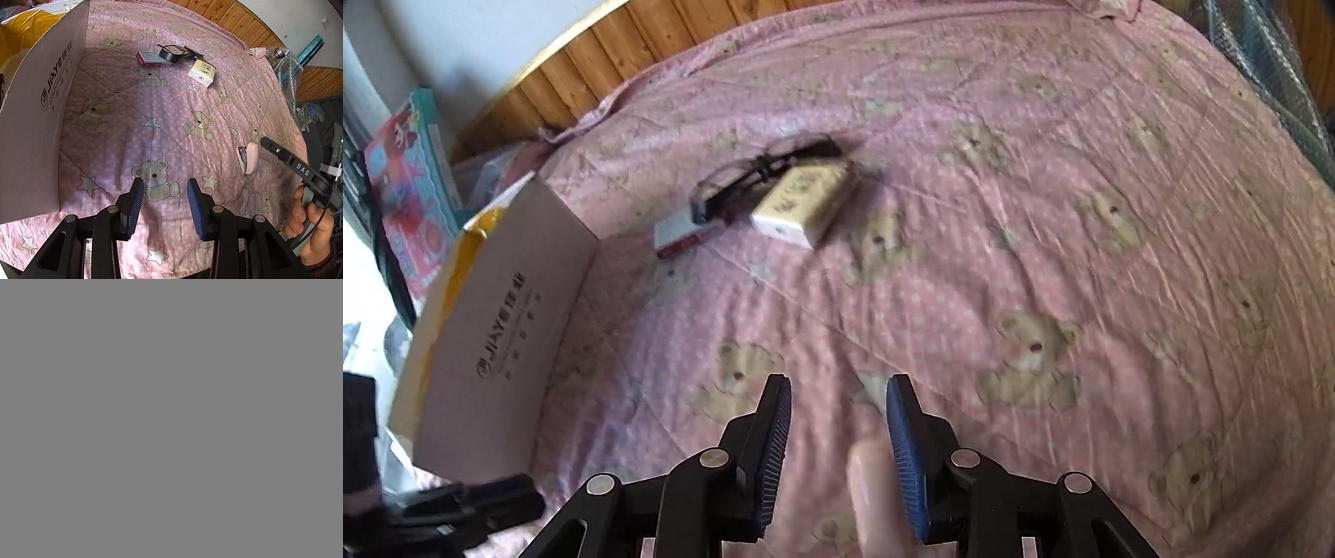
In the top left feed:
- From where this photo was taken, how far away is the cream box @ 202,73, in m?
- 0.271 m or so.
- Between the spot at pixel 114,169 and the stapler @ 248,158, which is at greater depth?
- The stapler @ 248,158, I'd say.
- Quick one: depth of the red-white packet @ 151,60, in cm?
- 23.9 cm or so.
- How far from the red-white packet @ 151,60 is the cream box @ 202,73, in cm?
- Approximately 10.7 cm.
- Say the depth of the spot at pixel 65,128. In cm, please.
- The camera is 15.1 cm from the spot at pixel 65,128.
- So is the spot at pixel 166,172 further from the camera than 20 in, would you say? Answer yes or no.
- No
